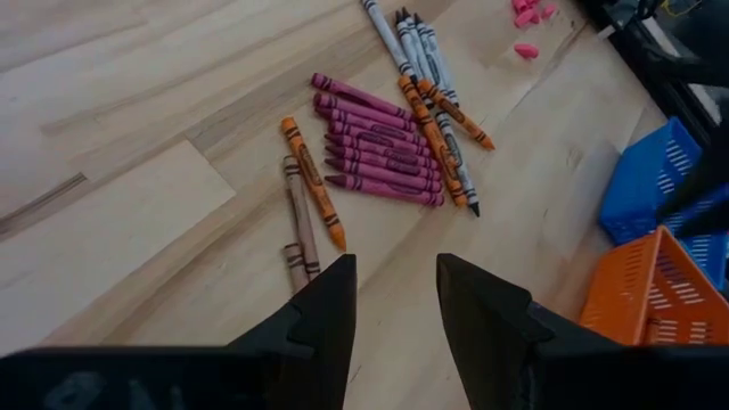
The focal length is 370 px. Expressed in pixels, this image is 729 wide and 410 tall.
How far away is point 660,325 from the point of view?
0.354m

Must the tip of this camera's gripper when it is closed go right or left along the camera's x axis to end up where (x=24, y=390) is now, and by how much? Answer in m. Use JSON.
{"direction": "left", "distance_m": 0.043}

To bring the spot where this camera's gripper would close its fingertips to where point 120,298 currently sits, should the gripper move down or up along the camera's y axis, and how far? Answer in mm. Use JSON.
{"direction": "down", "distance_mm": 24}

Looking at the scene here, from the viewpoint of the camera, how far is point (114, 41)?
203 mm

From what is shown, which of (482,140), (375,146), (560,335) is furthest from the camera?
(482,140)

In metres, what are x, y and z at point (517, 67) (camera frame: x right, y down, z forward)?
(0.158, -0.147, 0.384)

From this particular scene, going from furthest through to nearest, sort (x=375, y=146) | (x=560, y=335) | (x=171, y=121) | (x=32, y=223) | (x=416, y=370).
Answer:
(x=375, y=146), (x=416, y=370), (x=171, y=121), (x=32, y=223), (x=560, y=335)

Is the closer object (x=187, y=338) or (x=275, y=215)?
(x=187, y=338)

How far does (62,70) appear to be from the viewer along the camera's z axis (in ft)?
0.615

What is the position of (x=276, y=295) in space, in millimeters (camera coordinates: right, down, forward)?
(-51, 49, 207)

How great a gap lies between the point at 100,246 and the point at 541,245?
318 mm

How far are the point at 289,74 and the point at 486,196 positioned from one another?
0.182 meters

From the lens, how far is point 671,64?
490 mm

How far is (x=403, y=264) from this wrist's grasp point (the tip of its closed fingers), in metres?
0.144

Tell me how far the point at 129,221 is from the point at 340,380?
6.16 inches

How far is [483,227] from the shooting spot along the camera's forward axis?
29.6 cm

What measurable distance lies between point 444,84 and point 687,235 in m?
0.204

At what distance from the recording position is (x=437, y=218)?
0.277m

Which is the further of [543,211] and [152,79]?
[543,211]

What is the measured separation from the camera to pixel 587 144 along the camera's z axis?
0.407m

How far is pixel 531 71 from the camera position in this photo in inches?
15.54

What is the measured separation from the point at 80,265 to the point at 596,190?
1.439ft

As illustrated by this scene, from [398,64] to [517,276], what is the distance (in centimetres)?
19.7

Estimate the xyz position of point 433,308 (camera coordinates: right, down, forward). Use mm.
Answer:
(45, 68, 253)

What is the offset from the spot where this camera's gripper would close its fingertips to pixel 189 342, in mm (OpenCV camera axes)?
(-98, 47, 72)

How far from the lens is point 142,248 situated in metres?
0.183

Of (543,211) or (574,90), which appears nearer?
(543,211)
